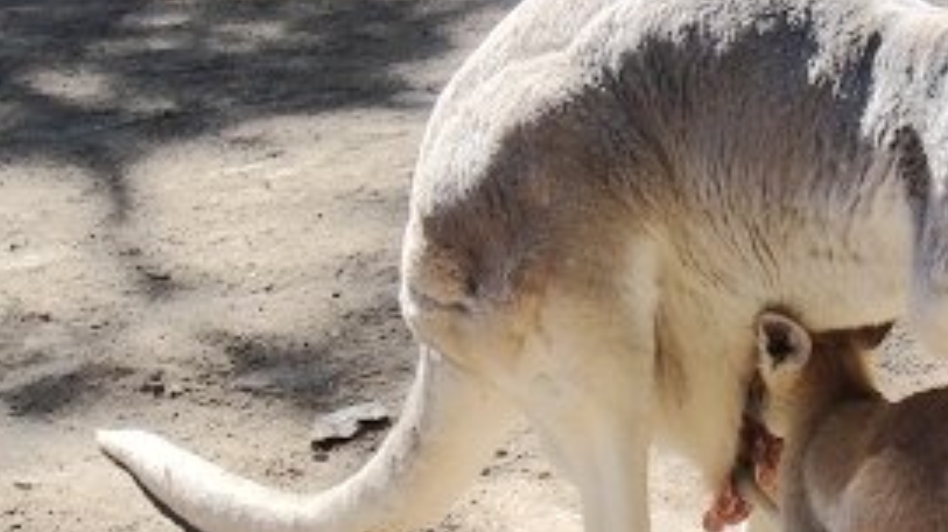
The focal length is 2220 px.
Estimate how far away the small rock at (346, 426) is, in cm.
415.2
